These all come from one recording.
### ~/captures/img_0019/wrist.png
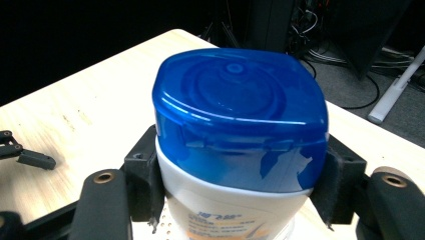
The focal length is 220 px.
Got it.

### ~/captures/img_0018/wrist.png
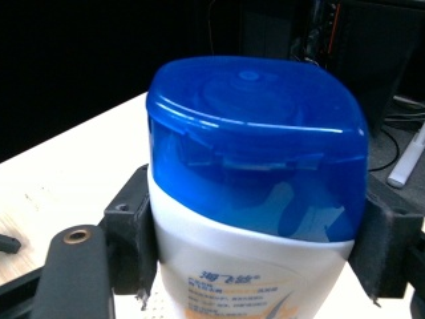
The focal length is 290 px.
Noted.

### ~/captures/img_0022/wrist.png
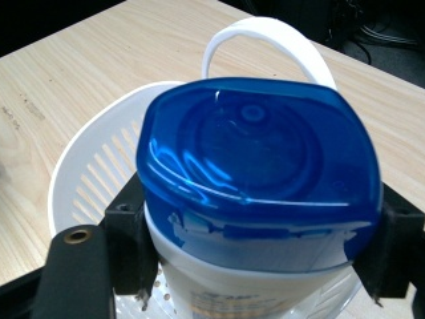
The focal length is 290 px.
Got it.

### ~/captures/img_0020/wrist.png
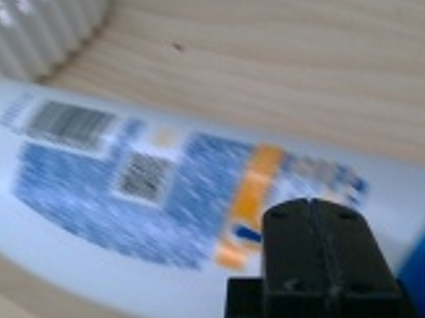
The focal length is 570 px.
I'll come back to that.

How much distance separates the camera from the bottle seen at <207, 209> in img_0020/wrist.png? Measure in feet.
approximately 0.5 feet
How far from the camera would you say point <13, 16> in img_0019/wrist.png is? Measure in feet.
approximately 2.1 feet
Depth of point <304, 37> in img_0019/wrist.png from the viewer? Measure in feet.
approximately 4.8 feet
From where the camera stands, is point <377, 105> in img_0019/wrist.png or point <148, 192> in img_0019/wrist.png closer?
point <148, 192> in img_0019/wrist.png
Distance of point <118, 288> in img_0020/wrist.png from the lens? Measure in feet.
approximately 0.5 feet
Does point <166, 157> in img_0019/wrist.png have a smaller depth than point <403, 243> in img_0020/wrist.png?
yes
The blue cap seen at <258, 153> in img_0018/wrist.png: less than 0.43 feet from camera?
yes
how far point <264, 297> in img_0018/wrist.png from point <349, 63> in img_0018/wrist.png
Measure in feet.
approximately 5.4 feet
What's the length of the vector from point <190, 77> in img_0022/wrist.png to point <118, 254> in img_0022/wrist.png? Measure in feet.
approximately 1.0 feet
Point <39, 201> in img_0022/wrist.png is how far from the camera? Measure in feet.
approximately 0.9 feet
